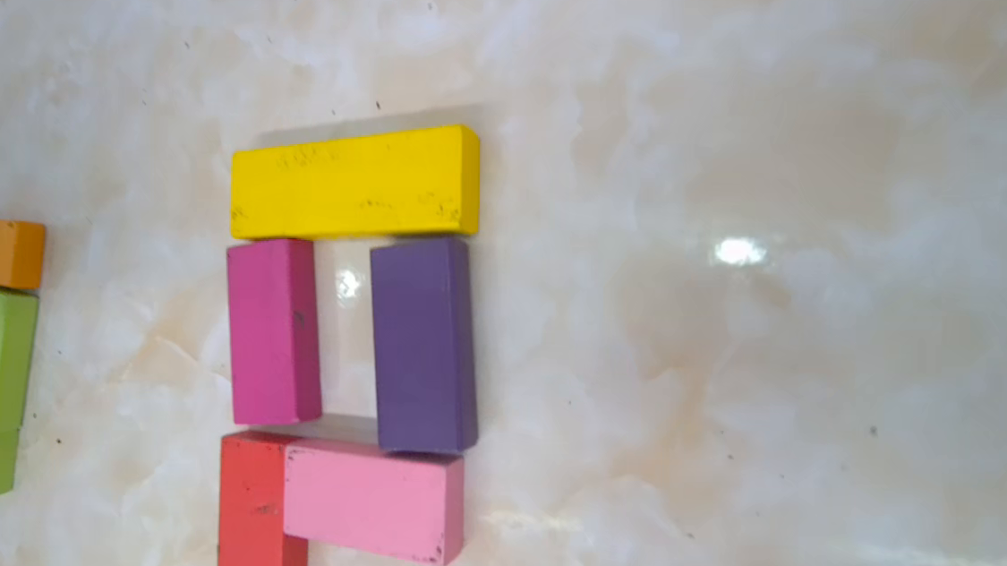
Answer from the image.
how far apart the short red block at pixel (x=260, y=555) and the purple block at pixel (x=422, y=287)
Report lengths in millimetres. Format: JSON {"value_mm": 106}
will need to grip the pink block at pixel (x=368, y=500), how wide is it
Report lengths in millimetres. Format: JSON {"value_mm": 31}
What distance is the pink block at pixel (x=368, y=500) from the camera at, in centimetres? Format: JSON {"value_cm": 19.3}
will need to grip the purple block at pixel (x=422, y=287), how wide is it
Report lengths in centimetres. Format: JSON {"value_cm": 3.1}
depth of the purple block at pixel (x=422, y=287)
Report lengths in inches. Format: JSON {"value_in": 7.3}
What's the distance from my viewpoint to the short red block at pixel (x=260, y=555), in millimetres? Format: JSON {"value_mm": 210}
